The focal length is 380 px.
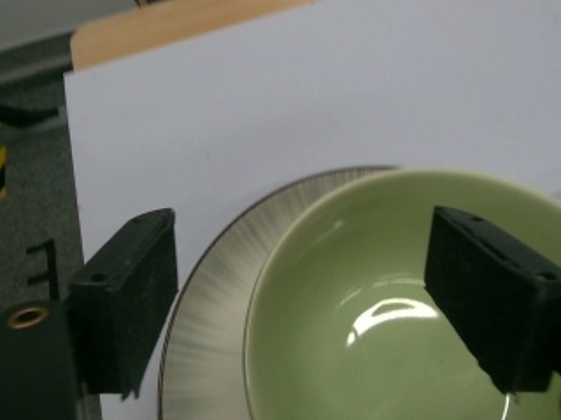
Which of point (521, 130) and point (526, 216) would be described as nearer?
point (526, 216)

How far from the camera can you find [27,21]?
1114 mm

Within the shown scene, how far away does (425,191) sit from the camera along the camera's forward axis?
0.142 metres

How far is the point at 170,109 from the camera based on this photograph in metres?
0.257

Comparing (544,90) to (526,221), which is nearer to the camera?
(526,221)

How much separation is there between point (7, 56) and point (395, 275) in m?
1.452

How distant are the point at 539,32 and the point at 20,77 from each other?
147.5 cm

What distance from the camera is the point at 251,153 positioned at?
235 millimetres

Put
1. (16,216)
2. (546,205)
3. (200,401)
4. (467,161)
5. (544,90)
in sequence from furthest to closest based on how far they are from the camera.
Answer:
(16,216)
(544,90)
(467,161)
(200,401)
(546,205)

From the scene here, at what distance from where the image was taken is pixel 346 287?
0.570 feet

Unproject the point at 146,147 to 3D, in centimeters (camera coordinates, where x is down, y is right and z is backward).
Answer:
(-4.0, -8.7, -24.1)

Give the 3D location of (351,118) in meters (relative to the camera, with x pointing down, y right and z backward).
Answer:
(-0.059, 0.045, -0.245)

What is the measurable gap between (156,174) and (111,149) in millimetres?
40

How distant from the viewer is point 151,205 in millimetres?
219

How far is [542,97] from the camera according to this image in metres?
0.245

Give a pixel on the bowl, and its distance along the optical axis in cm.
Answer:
(383, 289), 18.0 cm

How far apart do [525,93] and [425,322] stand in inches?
6.73

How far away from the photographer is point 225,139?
0.242 metres

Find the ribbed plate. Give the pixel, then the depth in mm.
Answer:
(220,289), 173 mm
